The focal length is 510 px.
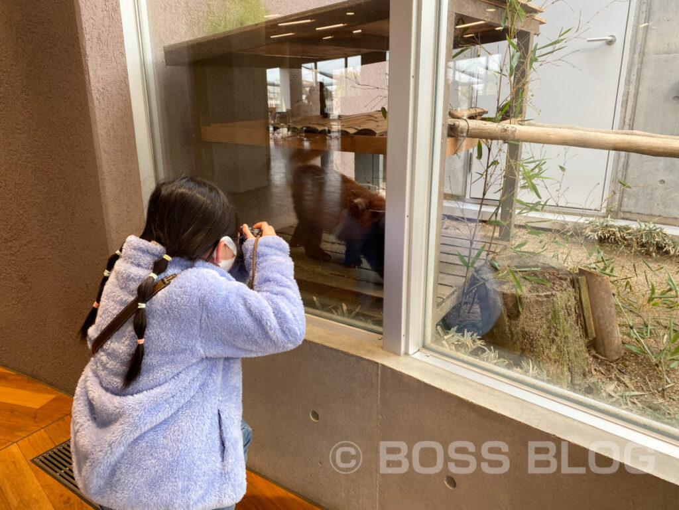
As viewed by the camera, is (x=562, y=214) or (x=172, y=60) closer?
(x=562, y=214)

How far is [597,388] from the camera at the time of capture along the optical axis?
112cm

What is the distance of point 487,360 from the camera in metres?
1.30

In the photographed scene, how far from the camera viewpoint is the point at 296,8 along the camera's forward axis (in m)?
1.43

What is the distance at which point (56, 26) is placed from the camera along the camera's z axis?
63.1 inches

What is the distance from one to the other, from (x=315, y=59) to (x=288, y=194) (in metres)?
0.44

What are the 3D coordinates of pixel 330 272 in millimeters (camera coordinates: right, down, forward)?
(-29, 56, 1627)

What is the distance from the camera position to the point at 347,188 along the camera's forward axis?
1.49 meters

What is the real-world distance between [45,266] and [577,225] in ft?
6.45

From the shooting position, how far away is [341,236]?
5.16ft

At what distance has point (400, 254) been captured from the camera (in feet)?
4.25

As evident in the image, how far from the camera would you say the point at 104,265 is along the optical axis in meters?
1.83

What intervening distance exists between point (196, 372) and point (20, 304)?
5.74 ft

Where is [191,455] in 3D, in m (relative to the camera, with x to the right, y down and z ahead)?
(-0.27, 0.36, 0.92)

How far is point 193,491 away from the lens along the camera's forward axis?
3.04 feet

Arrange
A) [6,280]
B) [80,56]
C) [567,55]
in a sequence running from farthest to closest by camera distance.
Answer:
[6,280] → [80,56] → [567,55]

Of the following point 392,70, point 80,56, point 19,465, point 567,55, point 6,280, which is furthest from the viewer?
point 6,280

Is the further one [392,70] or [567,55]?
[392,70]

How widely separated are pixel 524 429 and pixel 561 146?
2.00ft

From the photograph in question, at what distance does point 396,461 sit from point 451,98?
949mm

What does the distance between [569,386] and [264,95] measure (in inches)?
47.0

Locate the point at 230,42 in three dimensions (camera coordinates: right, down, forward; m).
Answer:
(-0.35, -0.69, 1.66)
